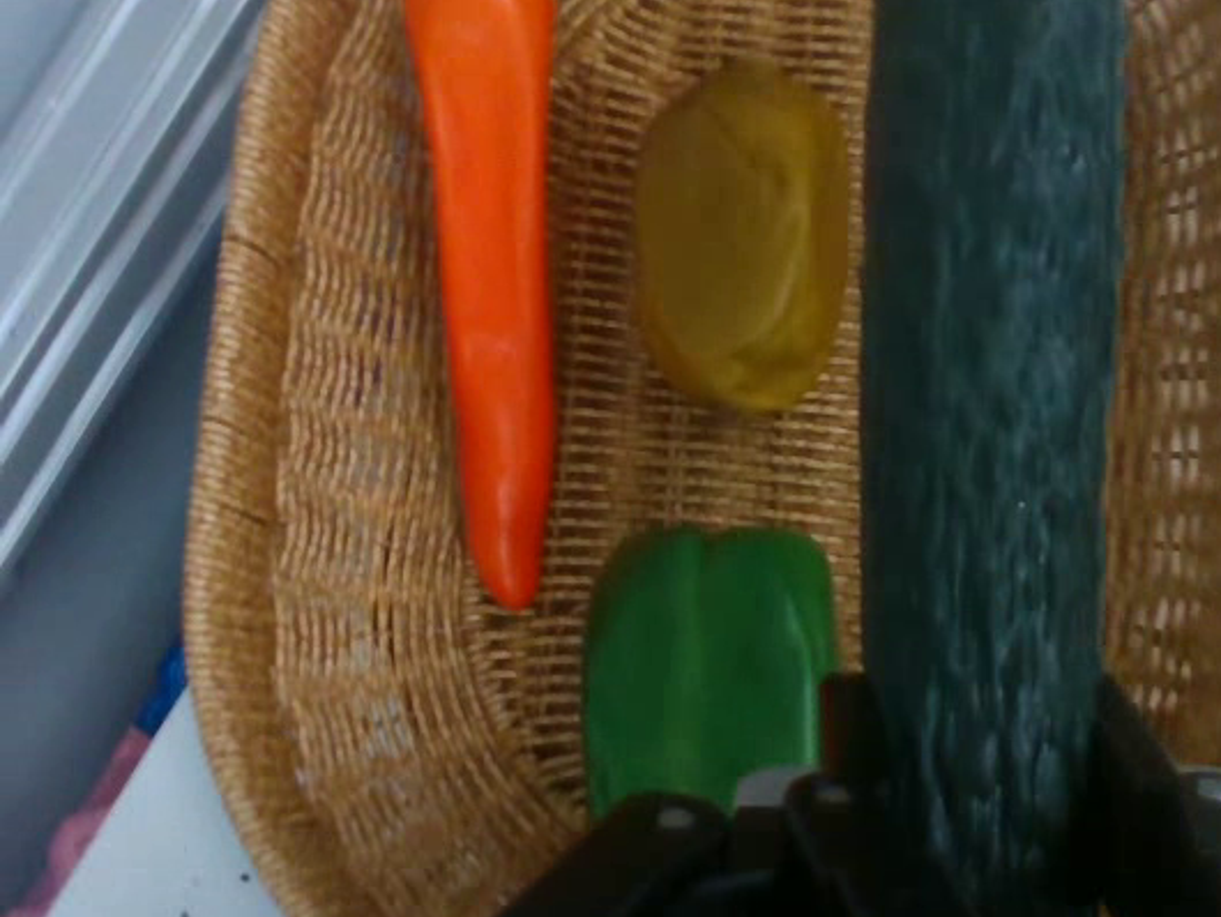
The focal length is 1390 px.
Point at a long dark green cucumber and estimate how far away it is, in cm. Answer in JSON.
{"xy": [991, 362], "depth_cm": 14.6}
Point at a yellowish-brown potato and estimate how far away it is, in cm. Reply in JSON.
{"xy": [745, 236], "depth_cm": 34.6}
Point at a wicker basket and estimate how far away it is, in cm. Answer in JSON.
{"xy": [279, 521], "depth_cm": 36.7}
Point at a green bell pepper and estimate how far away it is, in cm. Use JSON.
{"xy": [706, 662], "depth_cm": 32.6}
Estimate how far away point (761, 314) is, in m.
0.344
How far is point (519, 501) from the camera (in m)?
0.379
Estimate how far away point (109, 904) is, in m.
0.398
